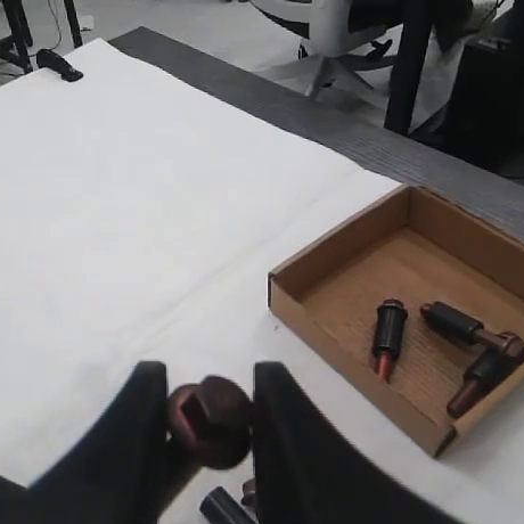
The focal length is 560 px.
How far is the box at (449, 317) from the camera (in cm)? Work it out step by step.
Physical size ≈ 15.6 cm
Endpoints: (344, 222), (520, 382)
Size in the image = √((520 - 344)² + (382 - 222)²) = 238 px
Depth = focal length · physical size / size in the image = 560 · 15.6 / 238 = 36.7 cm
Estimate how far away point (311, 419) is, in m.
0.091
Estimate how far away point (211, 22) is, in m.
2.403
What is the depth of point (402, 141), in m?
0.559
